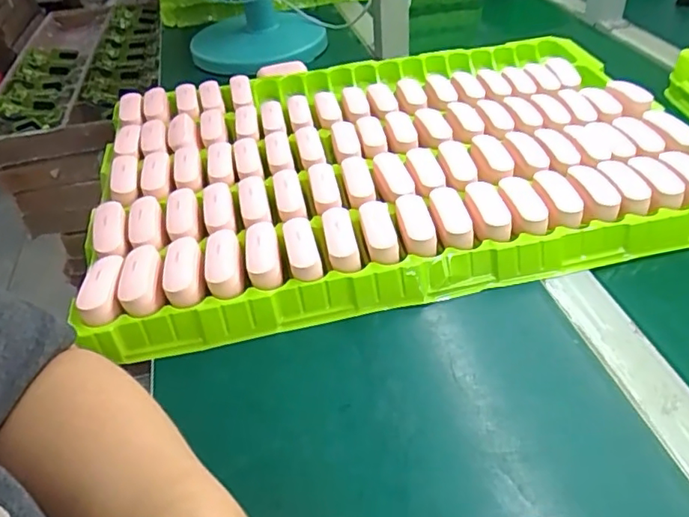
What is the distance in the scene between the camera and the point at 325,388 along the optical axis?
37.9 centimetres

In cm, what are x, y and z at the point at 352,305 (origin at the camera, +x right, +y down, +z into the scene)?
(0.6, 3.6, 42.6)

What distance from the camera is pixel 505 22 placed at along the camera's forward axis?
3.261 ft

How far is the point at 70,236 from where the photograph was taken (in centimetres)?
105.1

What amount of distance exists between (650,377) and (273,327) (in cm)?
26.4

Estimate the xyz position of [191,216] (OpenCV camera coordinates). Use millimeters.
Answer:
(-129, -36, 477)

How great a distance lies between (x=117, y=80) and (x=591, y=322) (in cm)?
96.6

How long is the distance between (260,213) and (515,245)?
21.0 cm

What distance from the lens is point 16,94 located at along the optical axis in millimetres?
1028

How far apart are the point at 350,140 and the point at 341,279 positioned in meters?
0.19

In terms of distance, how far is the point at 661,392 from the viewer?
1.149 feet

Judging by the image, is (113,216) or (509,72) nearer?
(113,216)

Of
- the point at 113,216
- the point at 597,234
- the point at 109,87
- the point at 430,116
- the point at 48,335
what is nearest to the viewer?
the point at 48,335

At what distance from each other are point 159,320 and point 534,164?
1.113 feet

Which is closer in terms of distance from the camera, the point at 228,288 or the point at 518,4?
the point at 228,288

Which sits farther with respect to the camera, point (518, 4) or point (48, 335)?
point (518, 4)

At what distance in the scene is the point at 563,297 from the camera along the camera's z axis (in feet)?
1.38

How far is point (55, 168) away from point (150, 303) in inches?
26.19

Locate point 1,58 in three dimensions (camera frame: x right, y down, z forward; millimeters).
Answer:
(-1320, -771, 2203)

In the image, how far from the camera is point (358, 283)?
0.42m

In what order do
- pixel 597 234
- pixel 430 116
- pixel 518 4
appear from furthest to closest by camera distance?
pixel 518 4, pixel 430 116, pixel 597 234

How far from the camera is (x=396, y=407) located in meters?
0.37

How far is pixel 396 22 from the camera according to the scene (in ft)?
2.67
